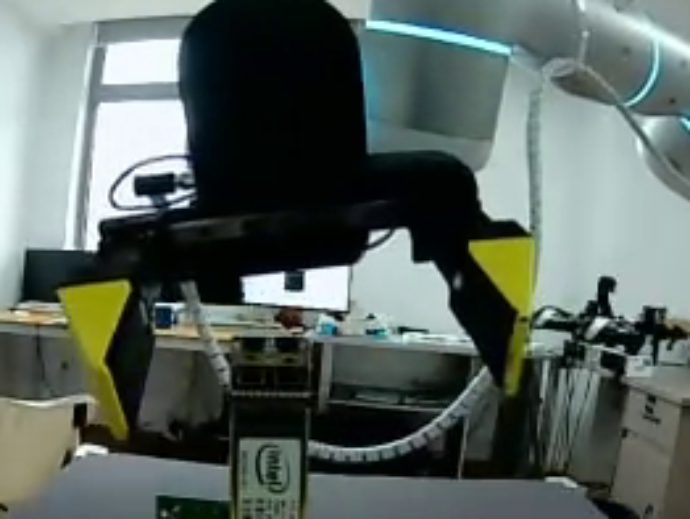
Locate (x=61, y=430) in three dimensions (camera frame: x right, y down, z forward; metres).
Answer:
(-0.754, 0.445, 1.291)

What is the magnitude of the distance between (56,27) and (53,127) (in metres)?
0.735

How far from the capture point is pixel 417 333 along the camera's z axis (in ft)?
9.102

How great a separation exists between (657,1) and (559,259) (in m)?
1.559

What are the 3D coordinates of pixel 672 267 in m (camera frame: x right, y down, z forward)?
(1.984, -0.029, 2.931)

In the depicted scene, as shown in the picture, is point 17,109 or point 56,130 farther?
point 56,130

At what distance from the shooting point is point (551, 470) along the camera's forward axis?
2.473 meters

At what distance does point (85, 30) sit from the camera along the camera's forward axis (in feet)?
10.427

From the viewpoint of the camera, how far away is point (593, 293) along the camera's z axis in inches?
116.81

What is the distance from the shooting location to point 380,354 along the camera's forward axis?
2864 millimetres

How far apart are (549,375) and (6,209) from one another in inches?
123.54

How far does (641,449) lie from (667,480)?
0.198 meters

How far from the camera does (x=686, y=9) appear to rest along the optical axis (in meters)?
2.232

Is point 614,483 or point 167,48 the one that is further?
point 167,48

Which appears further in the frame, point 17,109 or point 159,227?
point 17,109

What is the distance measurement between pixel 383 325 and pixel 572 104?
1772 mm

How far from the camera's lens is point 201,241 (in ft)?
0.655

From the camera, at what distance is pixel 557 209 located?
3.039 m

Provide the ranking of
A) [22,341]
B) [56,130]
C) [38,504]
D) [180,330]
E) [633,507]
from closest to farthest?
[38,504], [633,507], [180,330], [22,341], [56,130]

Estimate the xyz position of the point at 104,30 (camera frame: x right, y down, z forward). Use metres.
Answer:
(-1.510, -1.577, 3.204)

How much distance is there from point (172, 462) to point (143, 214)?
1.874 feet

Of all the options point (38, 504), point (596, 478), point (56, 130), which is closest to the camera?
point (38, 504)

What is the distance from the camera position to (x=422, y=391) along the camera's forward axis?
284.5cm
